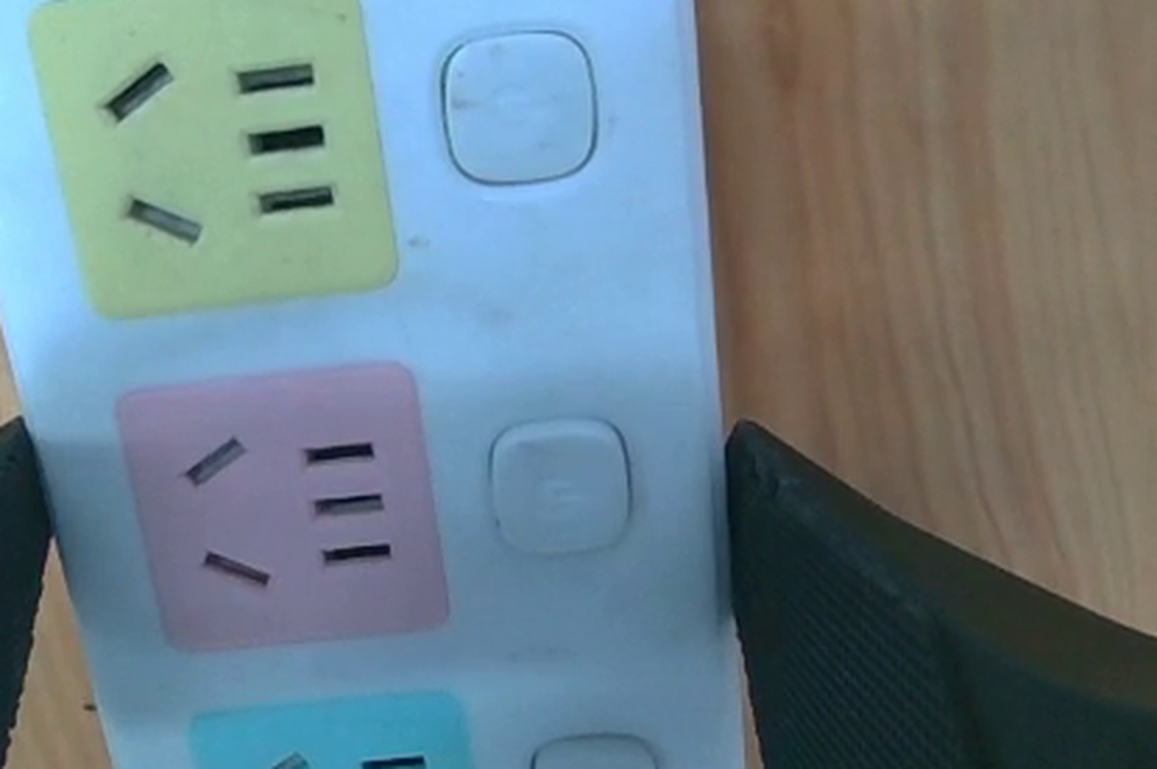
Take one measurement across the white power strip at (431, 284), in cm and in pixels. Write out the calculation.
Actual size ≈ 7.6 cm
Opposite edges: (1, 314), (710, 265)
Apparent size = sqrt((710 - 1)^2 + (314 - 265)^2) = 711 px
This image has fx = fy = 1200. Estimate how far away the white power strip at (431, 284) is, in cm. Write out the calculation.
Distance = focal length * actual size / apparent size = 1200 * 7.6 / 711 = 12.8 cm
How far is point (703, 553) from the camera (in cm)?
13.5
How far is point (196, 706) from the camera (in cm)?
14.1
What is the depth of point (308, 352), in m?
0.130
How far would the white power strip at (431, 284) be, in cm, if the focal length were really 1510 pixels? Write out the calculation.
Distance = focal length * actual size / apparent size = 1510 * 7.6 / 711 = 16.1 cm
